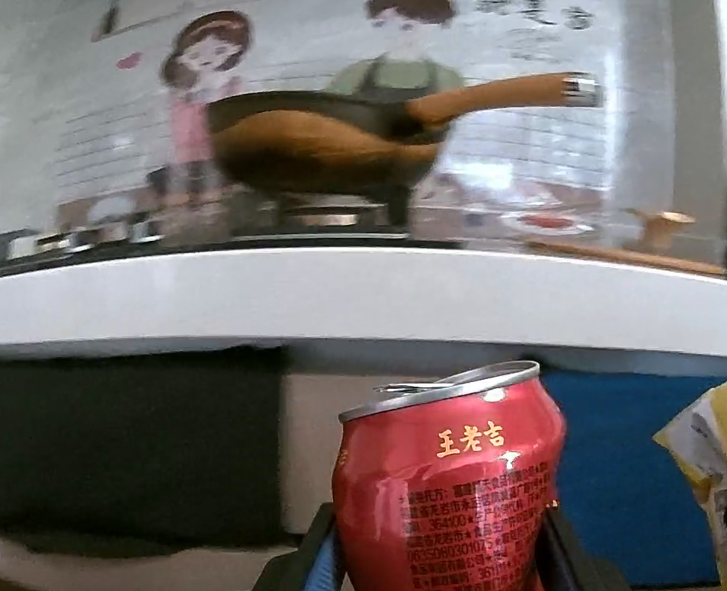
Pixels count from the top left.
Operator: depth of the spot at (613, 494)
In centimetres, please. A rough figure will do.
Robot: It's 28 centimetres away.
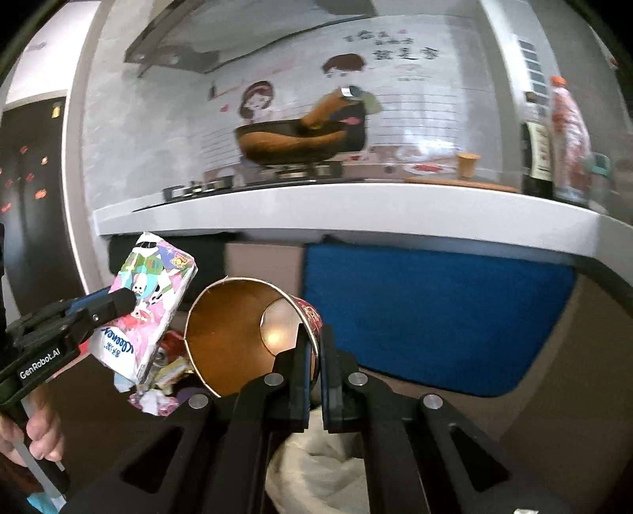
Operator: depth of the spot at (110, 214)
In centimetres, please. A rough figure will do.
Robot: It's 73 centimetres away.
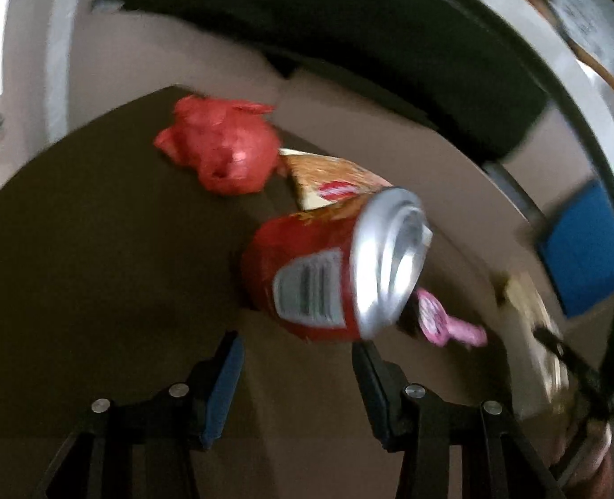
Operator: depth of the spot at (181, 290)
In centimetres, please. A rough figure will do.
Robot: It's 15 centimetres away.
